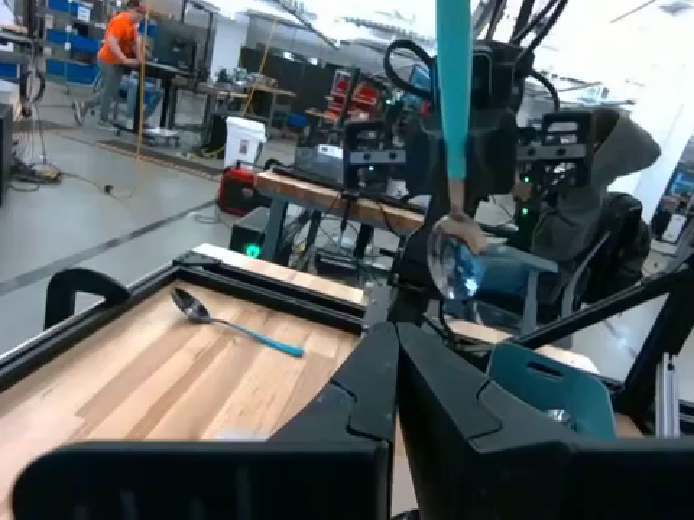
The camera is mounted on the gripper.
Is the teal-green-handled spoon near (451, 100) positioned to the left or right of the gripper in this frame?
right
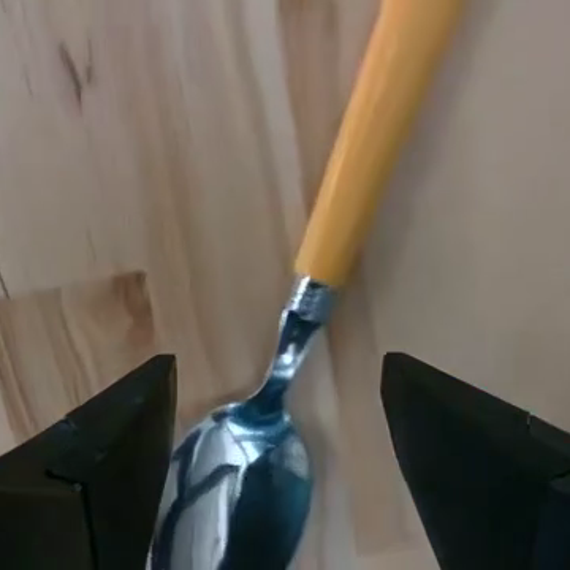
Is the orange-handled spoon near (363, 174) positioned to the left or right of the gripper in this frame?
right
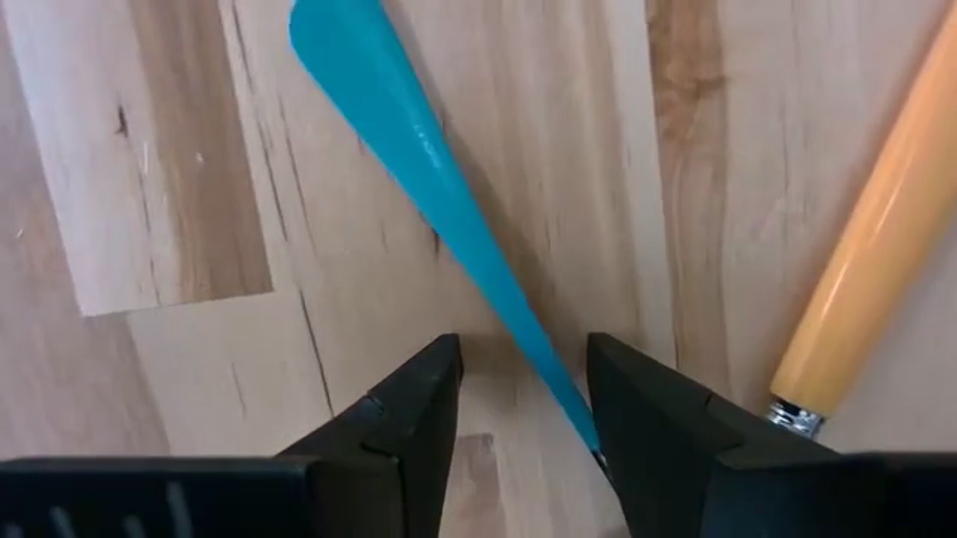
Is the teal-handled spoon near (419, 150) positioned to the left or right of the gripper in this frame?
left
